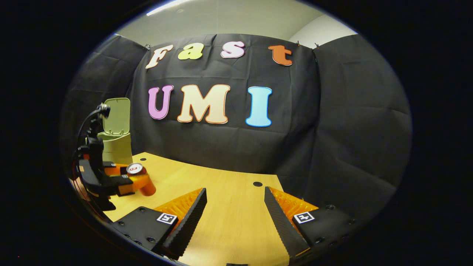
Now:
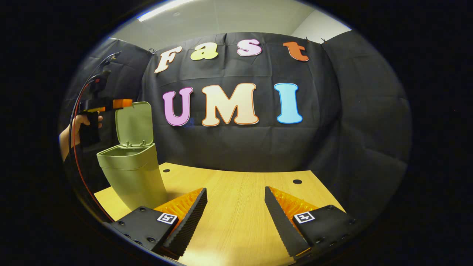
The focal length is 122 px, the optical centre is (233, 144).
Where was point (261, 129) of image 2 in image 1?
[229, 129]
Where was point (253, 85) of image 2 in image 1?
[228, 87]
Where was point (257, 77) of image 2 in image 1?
[233, 79]
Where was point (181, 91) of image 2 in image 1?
[163, 88]
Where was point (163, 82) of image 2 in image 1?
[151, 78]
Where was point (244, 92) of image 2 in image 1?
[218, 93]
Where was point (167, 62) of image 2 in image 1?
[158, 59]
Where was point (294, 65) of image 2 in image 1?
[274, 69]
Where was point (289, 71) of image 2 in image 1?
[267, 75]
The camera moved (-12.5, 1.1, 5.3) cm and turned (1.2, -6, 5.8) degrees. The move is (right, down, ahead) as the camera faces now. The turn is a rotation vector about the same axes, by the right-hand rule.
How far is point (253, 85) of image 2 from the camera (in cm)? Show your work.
In image 1: (228, 87)
Lens distortion: too large to triangulate
Estimated depth ≈ 66.8 cm
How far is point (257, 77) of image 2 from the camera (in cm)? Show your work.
In image 1: (233, 79)
Lens distortion: too large to triangulate
Estimated depth ≈ 65.5 cm
